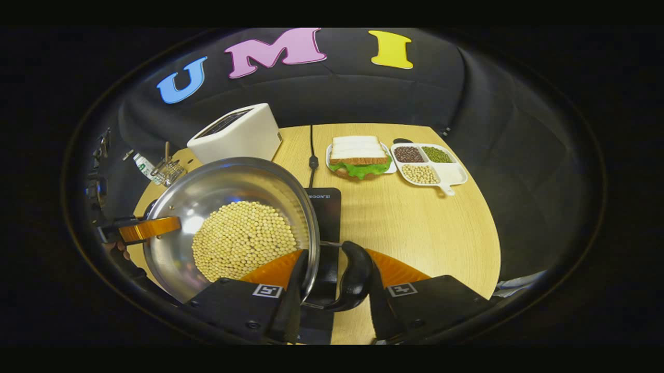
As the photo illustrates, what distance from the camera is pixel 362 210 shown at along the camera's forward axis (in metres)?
0.240

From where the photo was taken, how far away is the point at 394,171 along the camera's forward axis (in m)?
0.279

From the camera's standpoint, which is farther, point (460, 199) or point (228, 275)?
point (460, 199)

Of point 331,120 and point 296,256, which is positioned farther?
point 331,120

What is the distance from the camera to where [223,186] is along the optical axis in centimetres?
19.1

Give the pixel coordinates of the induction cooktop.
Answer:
[324,207]

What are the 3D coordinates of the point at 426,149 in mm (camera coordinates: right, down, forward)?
(225, -134, 307)

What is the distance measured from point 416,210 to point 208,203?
0.336m

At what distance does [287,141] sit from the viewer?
1.258 ft

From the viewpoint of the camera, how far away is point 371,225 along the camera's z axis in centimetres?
22.5

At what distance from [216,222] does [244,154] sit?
141 mm

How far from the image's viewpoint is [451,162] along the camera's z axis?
0.279 m

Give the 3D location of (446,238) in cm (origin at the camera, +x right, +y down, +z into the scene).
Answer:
(18.5, 7.2, 19.1)

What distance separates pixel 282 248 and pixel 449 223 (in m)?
0.260

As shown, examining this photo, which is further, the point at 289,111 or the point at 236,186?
the point at 289,111

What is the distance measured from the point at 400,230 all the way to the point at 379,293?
0.164m

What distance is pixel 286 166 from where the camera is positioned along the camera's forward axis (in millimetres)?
322

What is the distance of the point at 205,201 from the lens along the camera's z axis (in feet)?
0.601
